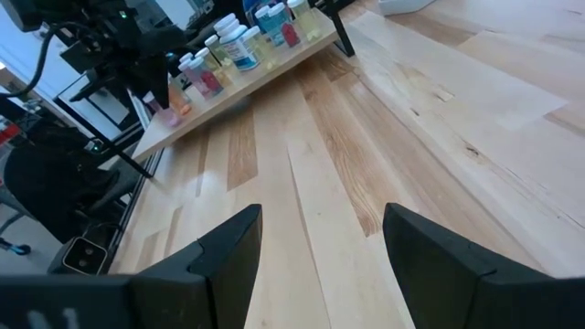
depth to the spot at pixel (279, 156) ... 35.7 centimetres.
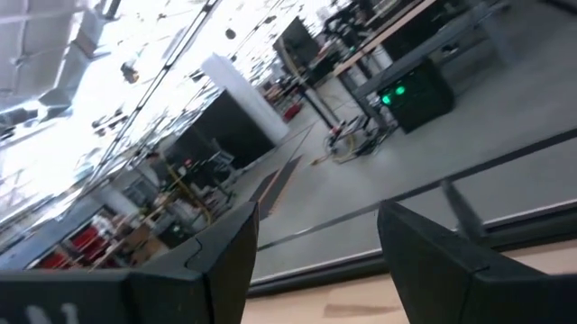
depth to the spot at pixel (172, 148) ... 476.7 centimetres.
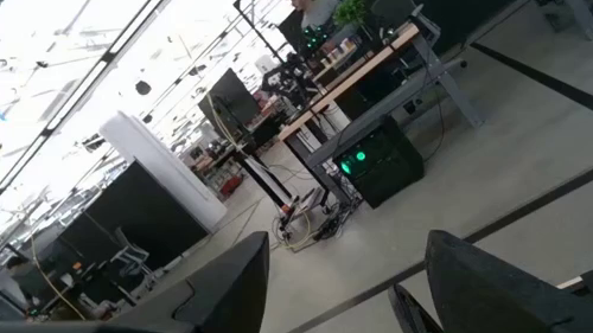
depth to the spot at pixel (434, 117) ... 344.0 centimetres.
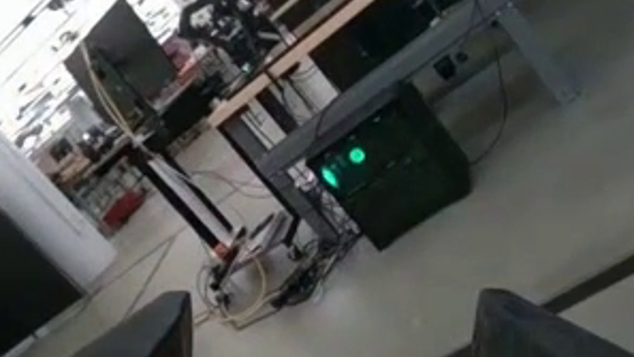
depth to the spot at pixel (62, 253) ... 438.5 centimetres.
